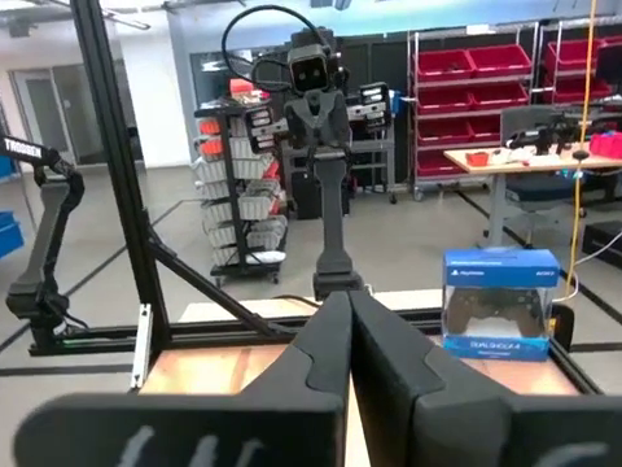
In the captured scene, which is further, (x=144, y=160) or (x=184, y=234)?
(x=144, y=160)

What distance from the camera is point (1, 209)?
11.758 ft

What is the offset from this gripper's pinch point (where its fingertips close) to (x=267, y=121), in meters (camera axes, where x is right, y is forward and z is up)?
(-0.064, 0.427, 0.162)

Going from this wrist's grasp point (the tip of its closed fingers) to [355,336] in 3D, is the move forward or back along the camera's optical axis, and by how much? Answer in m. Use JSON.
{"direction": "back", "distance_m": 0.023}

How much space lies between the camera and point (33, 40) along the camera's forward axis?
435.3cm

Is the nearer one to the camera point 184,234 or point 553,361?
point 553,361

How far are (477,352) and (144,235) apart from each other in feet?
2.02

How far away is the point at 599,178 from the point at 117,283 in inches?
148.70

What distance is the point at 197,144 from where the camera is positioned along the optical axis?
101.12 inches

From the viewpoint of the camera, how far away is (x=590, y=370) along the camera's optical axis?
175.0 centimetres

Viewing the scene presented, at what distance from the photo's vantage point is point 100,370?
6.651ft

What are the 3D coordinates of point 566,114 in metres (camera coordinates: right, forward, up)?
(1.529, 2.524, 0.709)

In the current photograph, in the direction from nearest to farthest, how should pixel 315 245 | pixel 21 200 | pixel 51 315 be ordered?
pixel 51 315, pixel 315 245, pixel 21 200

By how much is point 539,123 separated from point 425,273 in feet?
3.61

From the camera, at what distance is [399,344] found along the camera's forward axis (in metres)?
0.07

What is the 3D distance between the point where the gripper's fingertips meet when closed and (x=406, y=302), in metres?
0.81

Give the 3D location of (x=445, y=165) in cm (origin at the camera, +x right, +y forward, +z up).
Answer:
(121.6, 383.9, 61.7)

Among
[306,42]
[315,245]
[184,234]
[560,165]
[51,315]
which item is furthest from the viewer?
[184,234]

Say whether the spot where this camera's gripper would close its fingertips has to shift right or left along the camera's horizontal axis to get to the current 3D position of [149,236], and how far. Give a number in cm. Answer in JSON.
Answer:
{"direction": "left", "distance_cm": 30.1}

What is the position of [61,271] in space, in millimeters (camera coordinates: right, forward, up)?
(-1884, 3125, -289)

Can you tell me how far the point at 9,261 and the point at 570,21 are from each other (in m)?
5.28

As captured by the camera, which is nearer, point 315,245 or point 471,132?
point 315,245

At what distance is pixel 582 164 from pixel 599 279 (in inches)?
28.58

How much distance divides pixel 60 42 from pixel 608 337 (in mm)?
5416

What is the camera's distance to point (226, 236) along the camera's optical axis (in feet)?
8.95

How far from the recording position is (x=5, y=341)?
91.57 inches

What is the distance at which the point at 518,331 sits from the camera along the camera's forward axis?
2.294 ft
